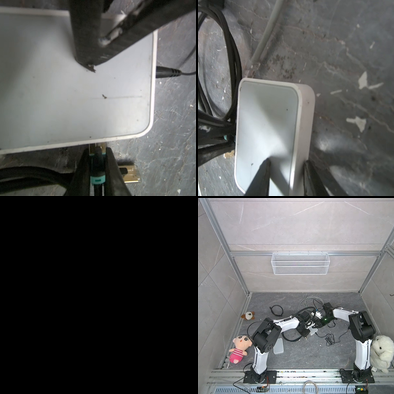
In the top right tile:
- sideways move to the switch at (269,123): left by 0.5in
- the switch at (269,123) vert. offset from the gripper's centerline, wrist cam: up by 1.1in
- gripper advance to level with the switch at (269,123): 0.5in
